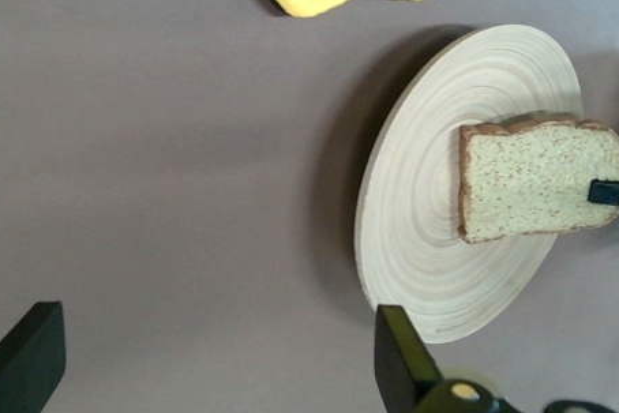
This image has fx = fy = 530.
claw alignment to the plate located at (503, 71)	236 mm right and 92 mm up.
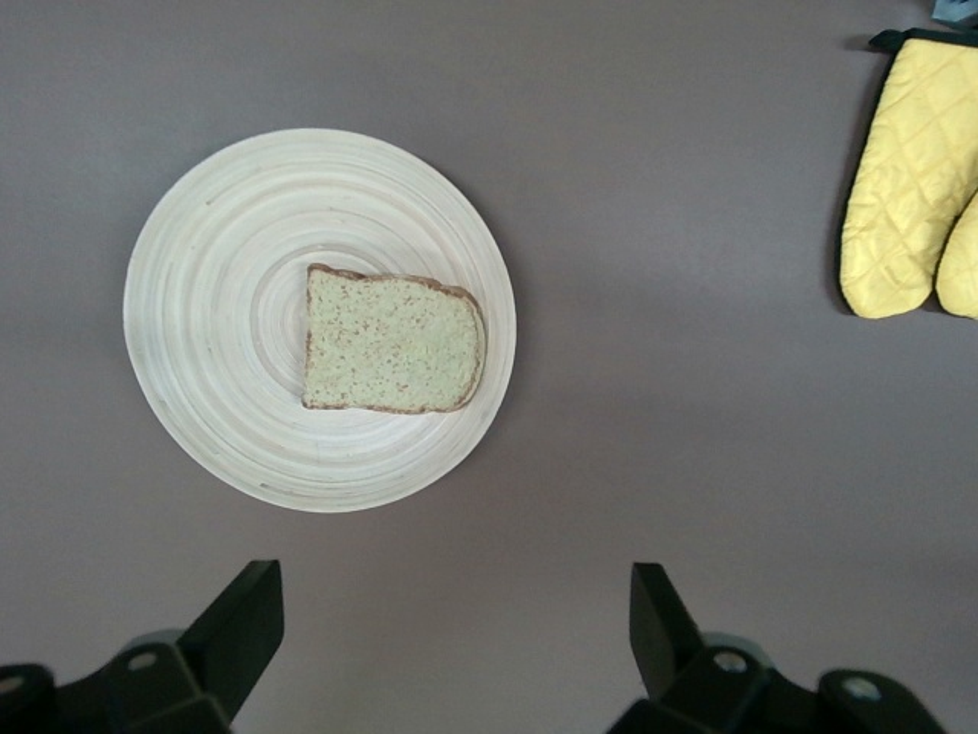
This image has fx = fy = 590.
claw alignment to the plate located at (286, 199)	151 mm left and 171 mm up.
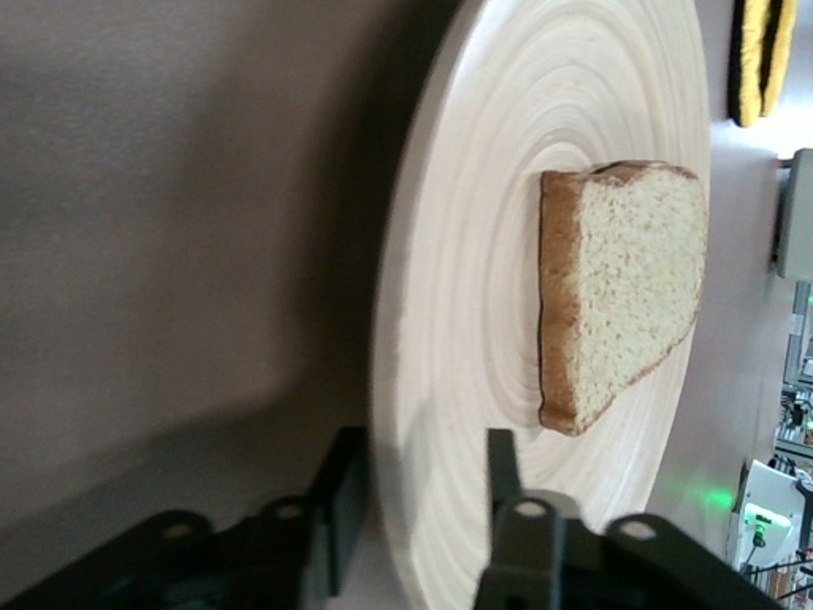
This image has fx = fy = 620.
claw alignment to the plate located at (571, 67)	54 mm right and 131 mm up.
